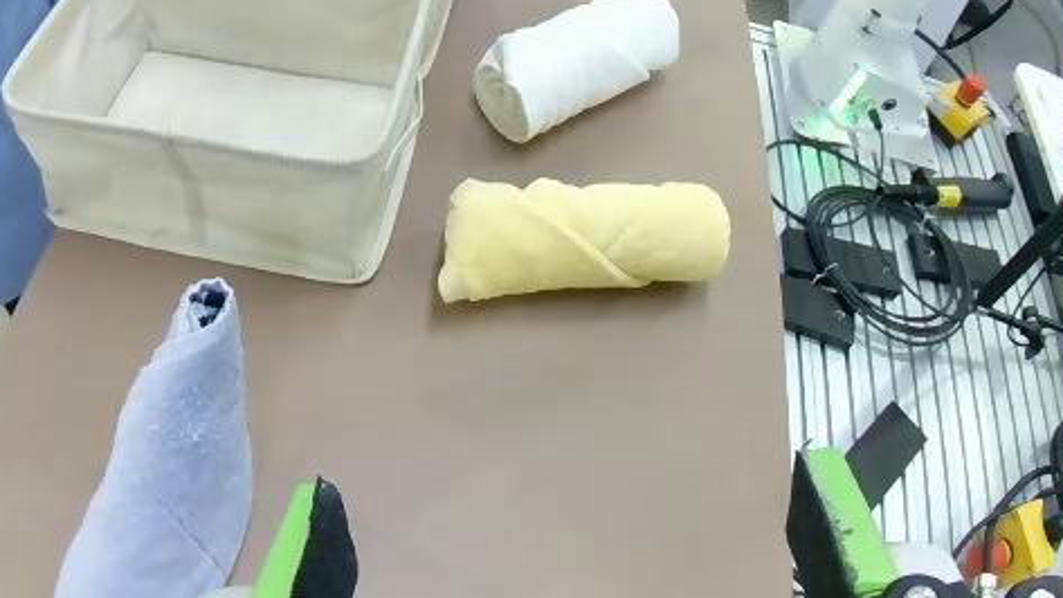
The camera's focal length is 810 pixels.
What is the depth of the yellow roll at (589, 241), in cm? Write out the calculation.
Real span ≈ 21.6 cm
Opposite edges: (446, 241), (729, 241)
Span in pixels = 729 - 446 = 283 px
Depth = focal length × real span / span in pixels = 810 × 21.6 / 283 = 61.8 cm
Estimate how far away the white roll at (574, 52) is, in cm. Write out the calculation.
Real span ≈ 8.5 cm
Opposite edges: (556, 17), (599, 101)
Span in pixels = √((599 - 556)² + (101 - 17)²) = 94 px
Depth = focal length × real span / span in pixels = 810 × 8.5 / 94 = 73.2 cm
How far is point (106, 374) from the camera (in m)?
0.53
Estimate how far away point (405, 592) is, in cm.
48.2
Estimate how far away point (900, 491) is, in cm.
73.1
